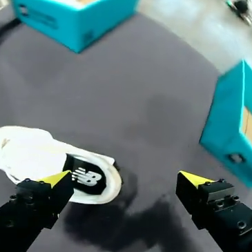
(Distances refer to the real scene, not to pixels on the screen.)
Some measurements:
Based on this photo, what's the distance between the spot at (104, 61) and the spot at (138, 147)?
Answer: 236 mm.
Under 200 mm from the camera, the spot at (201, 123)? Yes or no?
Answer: No.
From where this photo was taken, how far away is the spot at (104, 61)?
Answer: 353 mm.
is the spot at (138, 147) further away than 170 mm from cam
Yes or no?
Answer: Yes.
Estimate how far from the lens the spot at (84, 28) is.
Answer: 276 mm.
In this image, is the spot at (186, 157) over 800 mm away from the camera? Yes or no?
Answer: No.
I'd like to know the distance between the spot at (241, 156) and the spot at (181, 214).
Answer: 220 mm.
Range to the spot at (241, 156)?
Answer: 288 mm.
